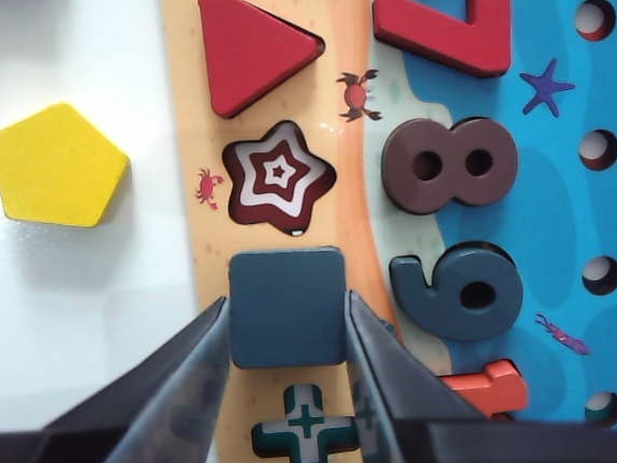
Relative to the camera, the point at <475, 266> sits at a depth of 144 mm.
The cube at <287, 307> is at a depth of 132 mm.
The distance from the camera to the point at <614, 299> is 152 mm.
For the point at <376, 426> versus the point at <152, 194>, closer to the camera is the point at <376, 426>.
The camera depth at the cross-shaped cut-out at <307, 426> is 160 mm.
Along the camera's viewing axis, the star-shaped cut-out at <278, 176> is 152 mm out.
